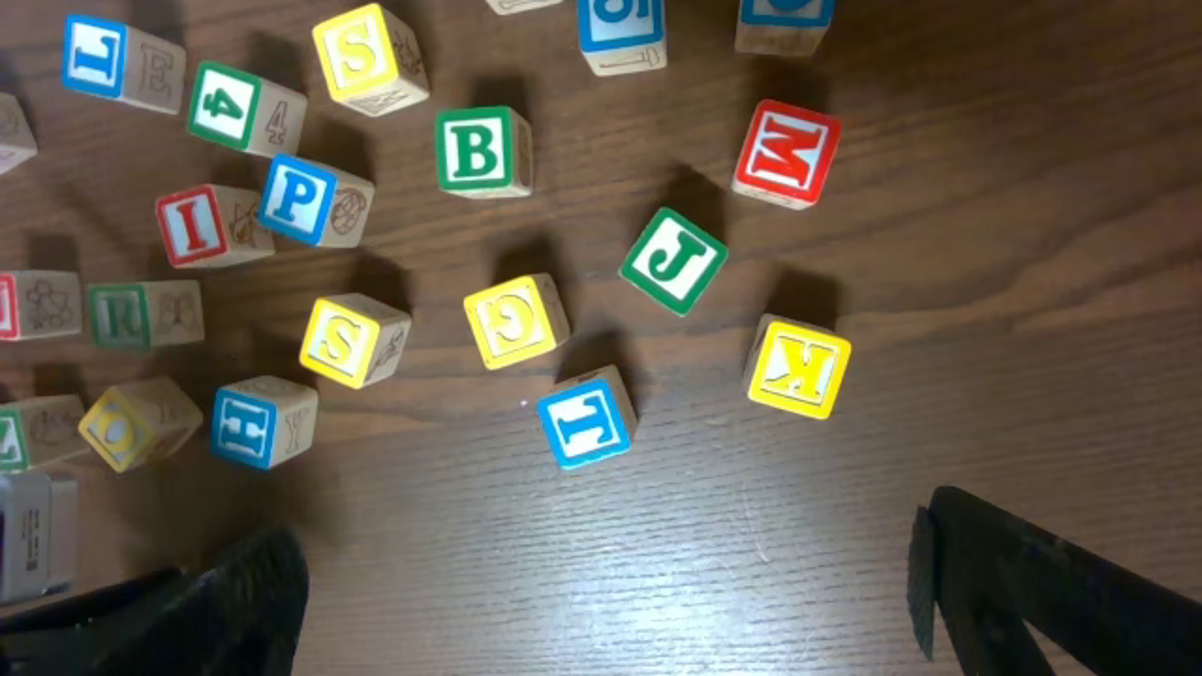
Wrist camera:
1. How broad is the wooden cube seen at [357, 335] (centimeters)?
4.0
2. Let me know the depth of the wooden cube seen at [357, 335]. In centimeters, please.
24.7
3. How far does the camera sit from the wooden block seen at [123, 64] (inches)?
9.9
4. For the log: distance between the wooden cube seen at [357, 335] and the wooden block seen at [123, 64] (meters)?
0.150
